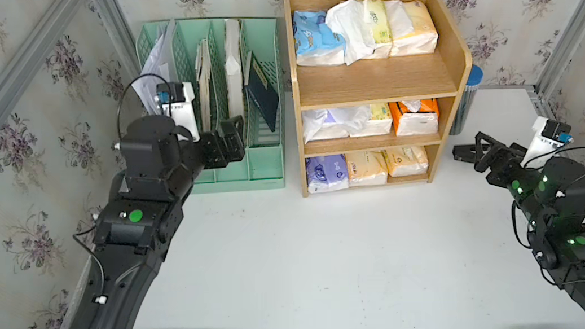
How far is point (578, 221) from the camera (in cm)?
60.0
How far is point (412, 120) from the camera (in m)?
0.86
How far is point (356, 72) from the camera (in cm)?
81.5
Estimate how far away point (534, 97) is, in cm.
125.1
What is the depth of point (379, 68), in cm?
82.8
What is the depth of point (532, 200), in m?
0.65
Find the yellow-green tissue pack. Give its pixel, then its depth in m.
(364, 25), 0.817 m
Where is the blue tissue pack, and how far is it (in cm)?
(317, 44), 79.2 cm
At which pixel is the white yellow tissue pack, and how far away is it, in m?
(370, 119), 0.865 m
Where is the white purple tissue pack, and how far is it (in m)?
(319, 123), 0.847 m
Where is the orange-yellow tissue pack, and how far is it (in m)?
(413, 30), 0.812 m
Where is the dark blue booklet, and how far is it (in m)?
(260, 87), 1.103 m
